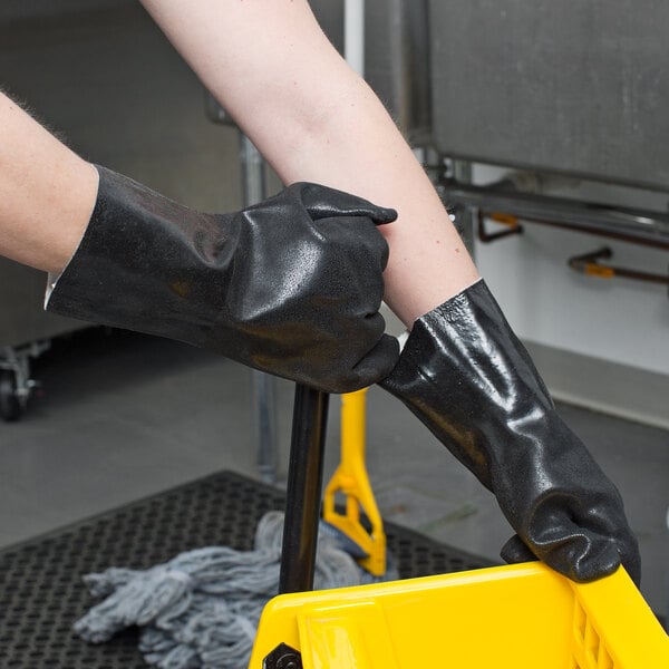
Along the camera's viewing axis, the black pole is 5.4 feet out.
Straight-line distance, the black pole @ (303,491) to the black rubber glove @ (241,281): 0.7 feet.
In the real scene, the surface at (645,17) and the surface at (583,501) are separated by 2.0 feet, point to point.
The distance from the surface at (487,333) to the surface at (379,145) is 0.6 feet.
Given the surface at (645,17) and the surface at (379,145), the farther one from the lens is the surface at (645,17).
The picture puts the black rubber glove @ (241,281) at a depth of 4.9 feet.
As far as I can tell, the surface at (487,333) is 5.2 feet from the camera.
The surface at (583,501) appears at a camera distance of 5.2 feet.
